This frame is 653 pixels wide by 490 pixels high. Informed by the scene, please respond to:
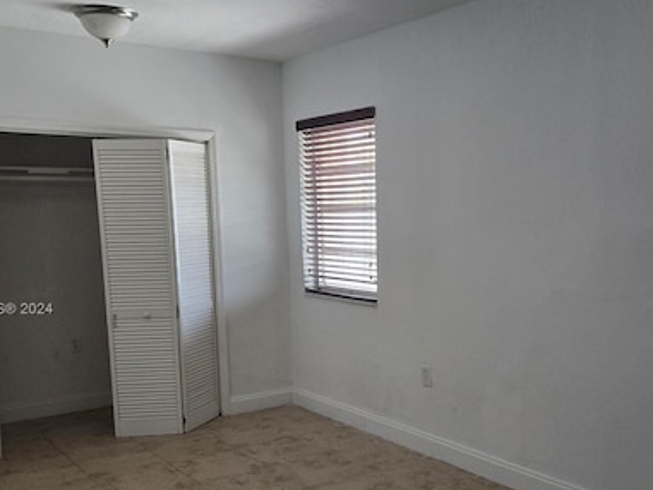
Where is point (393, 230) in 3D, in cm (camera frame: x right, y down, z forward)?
(42, -9, 440)

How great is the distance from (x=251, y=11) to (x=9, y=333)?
3.03 metres

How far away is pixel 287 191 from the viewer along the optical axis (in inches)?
214

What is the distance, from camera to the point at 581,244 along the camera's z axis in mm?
3211

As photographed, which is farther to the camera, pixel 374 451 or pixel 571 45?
pixel 374 451

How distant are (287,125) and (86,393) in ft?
8.54

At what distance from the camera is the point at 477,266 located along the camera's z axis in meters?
3.78

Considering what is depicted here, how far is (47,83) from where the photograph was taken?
15.0ft

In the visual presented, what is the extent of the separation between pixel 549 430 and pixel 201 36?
3.17 metres

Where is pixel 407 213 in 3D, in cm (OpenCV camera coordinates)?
(49, -19, 428)

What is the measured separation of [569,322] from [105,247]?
9.81ft

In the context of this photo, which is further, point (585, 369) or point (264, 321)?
point (264, 321)

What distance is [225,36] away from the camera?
4615mm

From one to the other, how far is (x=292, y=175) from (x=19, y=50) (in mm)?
1905

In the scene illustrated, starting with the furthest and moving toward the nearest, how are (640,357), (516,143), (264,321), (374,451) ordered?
(264,321) > (374,451) > (516,143) > (640,357)

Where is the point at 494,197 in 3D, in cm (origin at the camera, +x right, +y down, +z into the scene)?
(88, -25, 367)

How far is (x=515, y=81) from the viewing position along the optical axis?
3.54 metres

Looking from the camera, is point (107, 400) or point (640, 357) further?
point (107, 400)

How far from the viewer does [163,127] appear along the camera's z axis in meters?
4.95

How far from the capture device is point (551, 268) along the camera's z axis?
3359 millimetres

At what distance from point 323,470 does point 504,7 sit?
2681mm

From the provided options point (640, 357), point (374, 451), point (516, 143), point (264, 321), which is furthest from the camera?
point (264, 321)

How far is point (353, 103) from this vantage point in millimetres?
4699
